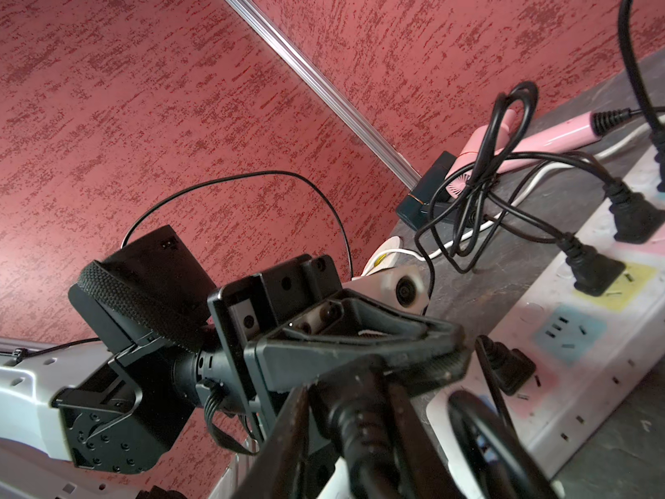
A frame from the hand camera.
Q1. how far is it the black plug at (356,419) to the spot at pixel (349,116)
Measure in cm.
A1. It's about 79 centimetres.

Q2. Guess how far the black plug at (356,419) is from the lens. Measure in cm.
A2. 8 centimetres from the camera.

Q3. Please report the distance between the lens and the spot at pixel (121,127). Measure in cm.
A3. 62 centimetres or so.

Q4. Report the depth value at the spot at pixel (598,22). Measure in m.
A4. 0.35 metres or so.

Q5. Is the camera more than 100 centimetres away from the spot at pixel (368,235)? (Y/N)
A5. N

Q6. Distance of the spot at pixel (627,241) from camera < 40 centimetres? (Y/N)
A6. Y

